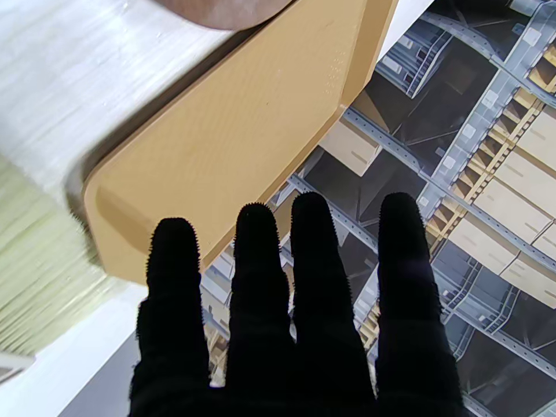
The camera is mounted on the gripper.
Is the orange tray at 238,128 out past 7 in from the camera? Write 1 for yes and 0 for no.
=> 1
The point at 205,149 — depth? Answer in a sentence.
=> It's roughly 10.5 in from the lens.
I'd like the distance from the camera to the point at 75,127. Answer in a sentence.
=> Its depth is about 6.3 in.
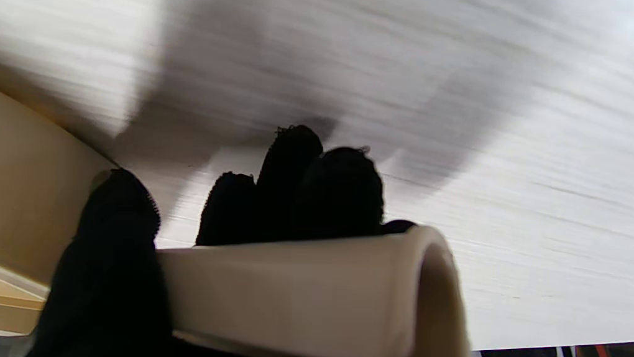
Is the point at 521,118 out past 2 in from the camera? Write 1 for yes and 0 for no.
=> 1
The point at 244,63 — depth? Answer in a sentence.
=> It's roughly 3.4 in from the lens.
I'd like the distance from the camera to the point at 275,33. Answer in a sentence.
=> Its depth is about 3.1 in.
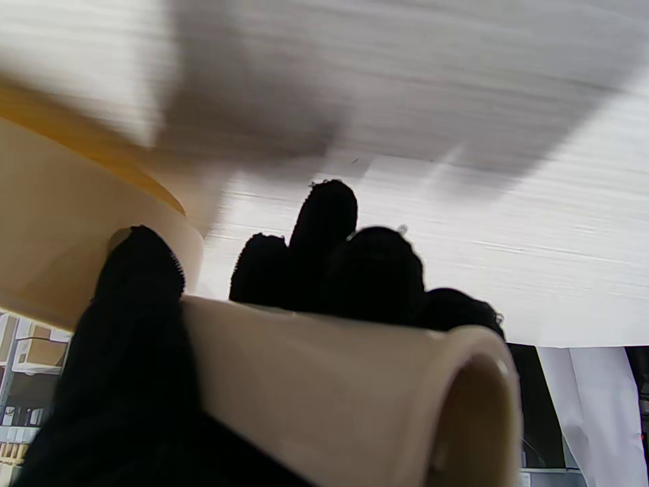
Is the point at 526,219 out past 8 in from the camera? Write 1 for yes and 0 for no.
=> 0
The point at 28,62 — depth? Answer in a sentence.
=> It's roughly 3.5 in from the lens.
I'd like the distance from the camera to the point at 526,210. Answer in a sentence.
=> Its depth is about 5.4 in.
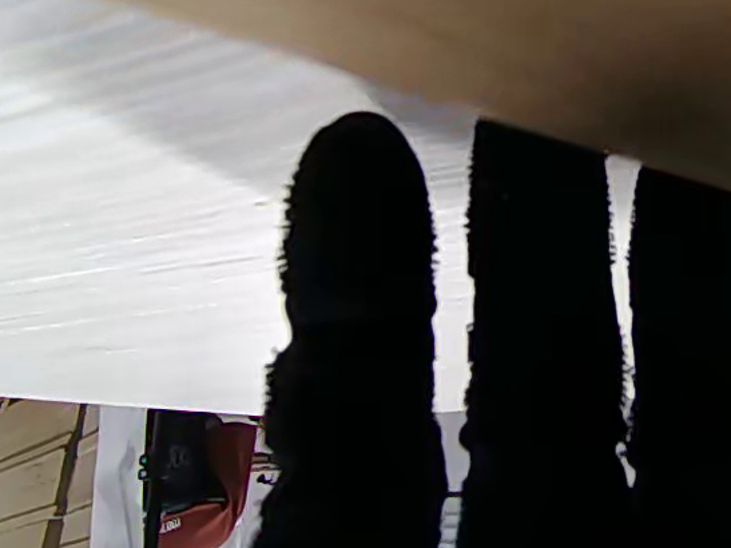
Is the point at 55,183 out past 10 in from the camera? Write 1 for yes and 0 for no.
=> 0
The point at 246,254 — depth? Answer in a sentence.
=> It's roughly 7.5 in from the lens.
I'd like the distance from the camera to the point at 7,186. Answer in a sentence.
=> Its depth is about 6.0 in.
